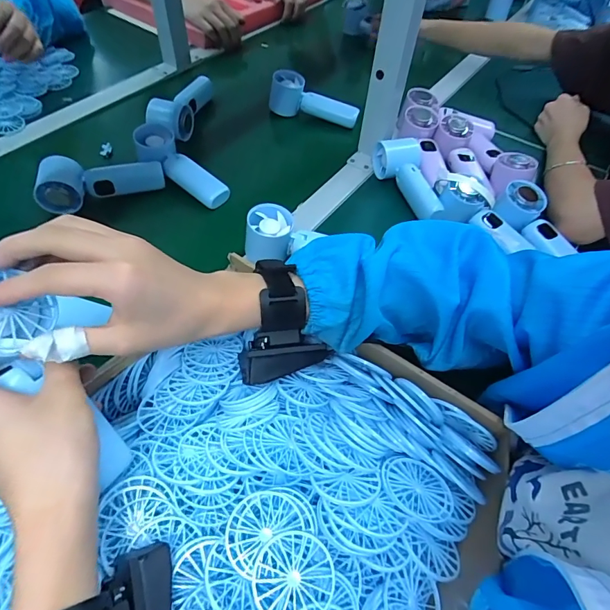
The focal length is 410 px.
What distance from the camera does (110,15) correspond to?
918 mm

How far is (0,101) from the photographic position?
0.660 m

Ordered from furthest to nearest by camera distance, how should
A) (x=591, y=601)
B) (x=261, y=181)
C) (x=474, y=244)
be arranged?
1. (x=261, y=181)
2. (x=474, y=244)
3. (x=591, y=601)

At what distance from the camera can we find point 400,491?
0.300 metres

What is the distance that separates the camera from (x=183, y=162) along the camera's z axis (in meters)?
0.572

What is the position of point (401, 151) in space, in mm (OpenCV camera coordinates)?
(140, -224, 591)

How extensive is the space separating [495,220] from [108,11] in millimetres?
986

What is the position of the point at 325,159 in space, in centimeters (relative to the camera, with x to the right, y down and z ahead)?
(4.1, -28.6, 79.8)

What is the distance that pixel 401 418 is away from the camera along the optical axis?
0.348 meters

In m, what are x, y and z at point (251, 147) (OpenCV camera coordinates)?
(-0.102, -0.302, 0.776)

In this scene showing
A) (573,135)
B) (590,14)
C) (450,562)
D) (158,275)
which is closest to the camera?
(158,275)

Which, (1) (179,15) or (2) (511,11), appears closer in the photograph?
(1) (179,15)

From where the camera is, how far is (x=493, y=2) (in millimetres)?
1070

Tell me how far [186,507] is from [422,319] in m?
0.231

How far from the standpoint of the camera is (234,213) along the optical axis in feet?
2.842

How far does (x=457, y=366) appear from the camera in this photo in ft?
1.175

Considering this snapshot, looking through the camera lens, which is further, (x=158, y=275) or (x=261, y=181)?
(x=261, y=181)

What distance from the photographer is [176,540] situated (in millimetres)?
280

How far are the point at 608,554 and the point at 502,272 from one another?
0.630 ft

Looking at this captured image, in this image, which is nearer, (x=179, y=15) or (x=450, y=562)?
(x=450, y=562)

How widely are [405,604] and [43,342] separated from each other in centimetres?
27.9

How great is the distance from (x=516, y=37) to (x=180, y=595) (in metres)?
0.974

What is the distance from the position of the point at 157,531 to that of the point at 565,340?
30.0cm
